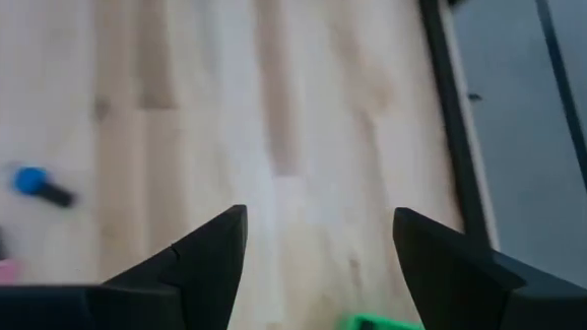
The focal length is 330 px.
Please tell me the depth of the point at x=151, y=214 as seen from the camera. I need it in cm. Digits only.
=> 32.6
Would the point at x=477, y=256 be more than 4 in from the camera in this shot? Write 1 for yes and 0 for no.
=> 0
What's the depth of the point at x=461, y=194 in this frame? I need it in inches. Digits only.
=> 15.9
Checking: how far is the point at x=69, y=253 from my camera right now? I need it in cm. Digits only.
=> 30.4
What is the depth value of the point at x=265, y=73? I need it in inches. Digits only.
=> 14.9
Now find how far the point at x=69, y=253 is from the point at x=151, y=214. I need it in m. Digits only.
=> 0.079
